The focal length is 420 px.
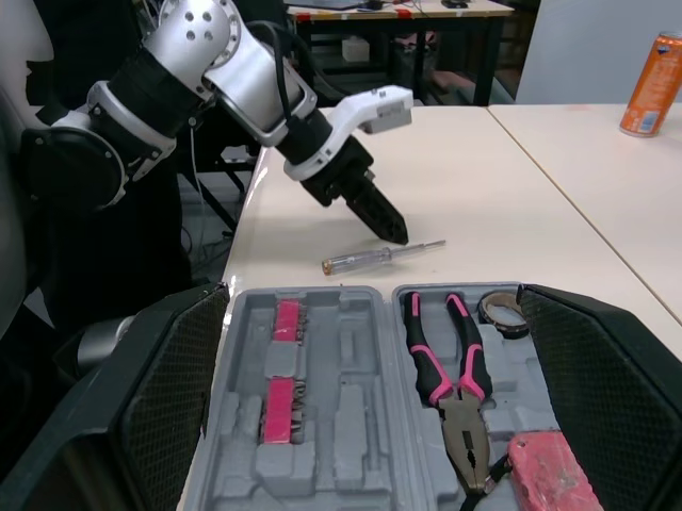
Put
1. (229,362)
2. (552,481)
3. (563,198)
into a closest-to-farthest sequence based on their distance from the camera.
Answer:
(552,481) < (229,362) < (563,198)

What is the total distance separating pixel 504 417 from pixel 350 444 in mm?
101

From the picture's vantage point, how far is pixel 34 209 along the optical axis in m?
0.325

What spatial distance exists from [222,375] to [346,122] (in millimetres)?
210

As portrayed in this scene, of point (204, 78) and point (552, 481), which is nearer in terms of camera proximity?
point (552, 481)

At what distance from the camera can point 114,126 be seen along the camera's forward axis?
0.303 m

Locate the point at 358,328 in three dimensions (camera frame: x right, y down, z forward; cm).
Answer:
(1.3, 5.6, 32.1)

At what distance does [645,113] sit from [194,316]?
80.8 cm

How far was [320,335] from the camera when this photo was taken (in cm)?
31.5

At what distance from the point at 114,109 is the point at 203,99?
0.062m

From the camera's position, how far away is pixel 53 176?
299mm

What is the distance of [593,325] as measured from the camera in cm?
7.3

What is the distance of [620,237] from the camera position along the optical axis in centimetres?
45.4

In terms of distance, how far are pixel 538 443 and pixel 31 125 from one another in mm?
399

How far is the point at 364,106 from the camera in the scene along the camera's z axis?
333 mm

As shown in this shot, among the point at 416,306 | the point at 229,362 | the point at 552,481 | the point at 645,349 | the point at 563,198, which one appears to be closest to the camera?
the point at 645,349

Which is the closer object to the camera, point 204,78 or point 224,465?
point 224,465

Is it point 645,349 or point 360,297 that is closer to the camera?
point 645,349

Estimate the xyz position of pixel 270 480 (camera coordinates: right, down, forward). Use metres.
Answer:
(-0.038, 0.122, 0.223)

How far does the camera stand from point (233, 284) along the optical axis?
37.1 centimetres

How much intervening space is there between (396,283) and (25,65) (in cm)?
33.2

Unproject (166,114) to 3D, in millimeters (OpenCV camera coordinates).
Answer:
(-129, -105, 309)

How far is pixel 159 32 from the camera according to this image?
289 millimetres
